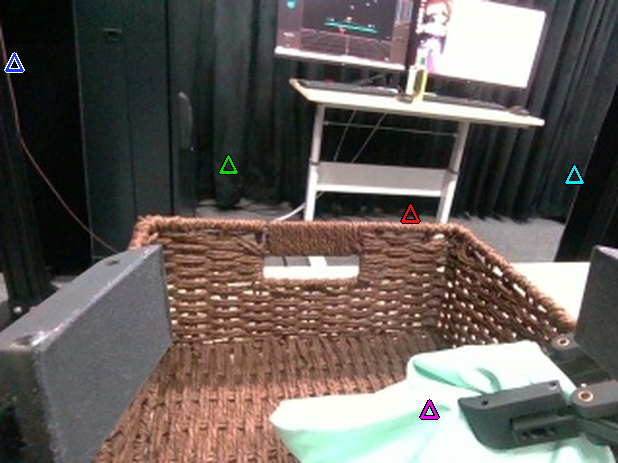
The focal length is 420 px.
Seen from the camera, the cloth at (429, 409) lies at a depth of 17 centimeters.
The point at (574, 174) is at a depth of 264 centimeters.
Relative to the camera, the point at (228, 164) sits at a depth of 227 centimeters.
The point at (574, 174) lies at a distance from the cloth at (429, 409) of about 302 centimeters.
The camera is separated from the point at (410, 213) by 264 centimeters.
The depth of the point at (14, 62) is 117 centimeters.
